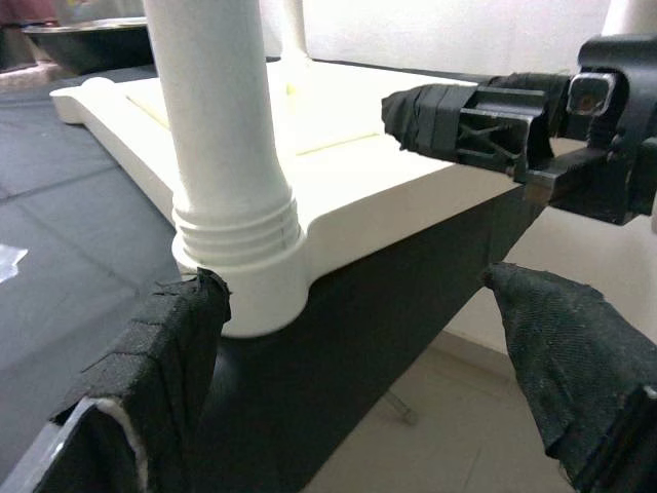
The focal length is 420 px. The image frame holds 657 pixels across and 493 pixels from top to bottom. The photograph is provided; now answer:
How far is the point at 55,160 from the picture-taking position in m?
0.399

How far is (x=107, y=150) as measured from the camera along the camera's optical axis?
16.64 inches

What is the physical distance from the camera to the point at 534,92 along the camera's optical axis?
0.116 m

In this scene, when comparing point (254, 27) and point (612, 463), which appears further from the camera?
point (254, 27)

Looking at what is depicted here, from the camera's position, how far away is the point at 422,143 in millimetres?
151

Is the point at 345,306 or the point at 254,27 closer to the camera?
the point at 254,27

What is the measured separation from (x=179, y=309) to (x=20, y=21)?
1.427 meters

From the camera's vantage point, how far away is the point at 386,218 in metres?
0.226

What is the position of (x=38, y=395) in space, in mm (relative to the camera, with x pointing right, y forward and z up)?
(-115, 161, -58)

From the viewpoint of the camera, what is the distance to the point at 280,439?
201mm

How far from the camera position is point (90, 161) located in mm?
393

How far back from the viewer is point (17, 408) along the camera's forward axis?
15.6 centimetres

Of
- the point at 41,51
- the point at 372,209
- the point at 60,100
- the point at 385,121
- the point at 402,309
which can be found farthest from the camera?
the point at 41,51

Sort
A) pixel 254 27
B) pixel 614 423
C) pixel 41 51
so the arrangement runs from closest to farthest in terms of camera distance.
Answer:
pixel 614 423 < pixel 254 27 < pixel 41 51

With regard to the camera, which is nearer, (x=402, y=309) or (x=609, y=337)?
(x=609, y=337)

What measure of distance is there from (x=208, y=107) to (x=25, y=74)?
1.225 m

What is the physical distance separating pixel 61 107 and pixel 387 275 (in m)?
0.498

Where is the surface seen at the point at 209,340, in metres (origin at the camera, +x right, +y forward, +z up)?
(-0.027, 0.091, -0.021)

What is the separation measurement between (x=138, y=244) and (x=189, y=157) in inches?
5.43

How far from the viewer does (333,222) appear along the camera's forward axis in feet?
0.653

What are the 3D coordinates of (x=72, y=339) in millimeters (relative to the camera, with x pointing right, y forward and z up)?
(-119, 188, -43)

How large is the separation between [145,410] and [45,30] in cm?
110.9

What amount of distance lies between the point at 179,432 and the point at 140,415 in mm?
14
